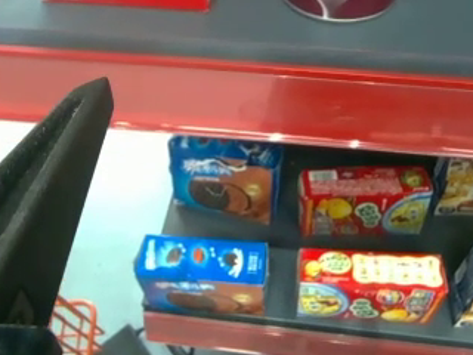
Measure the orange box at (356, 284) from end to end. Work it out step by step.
True size ≈ 13.8 cm
Edges: (300, 282), (447, 289)
Apparent size = √((447 - 300)² + (289 - 282)²) = 147 px
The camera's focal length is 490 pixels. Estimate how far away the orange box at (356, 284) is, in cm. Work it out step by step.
Distance from the camera = focal length · true size / apparent size = 490 · 13.8 / 147 = 46.0 cm
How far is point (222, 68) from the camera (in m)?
0.231
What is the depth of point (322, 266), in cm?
47.3
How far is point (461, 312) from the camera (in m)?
0.480
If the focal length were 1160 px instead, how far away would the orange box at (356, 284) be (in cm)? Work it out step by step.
Distance from the camera = focal length · true size / apparent size = 1160 · 13.8 / 147 = 108.9 cm
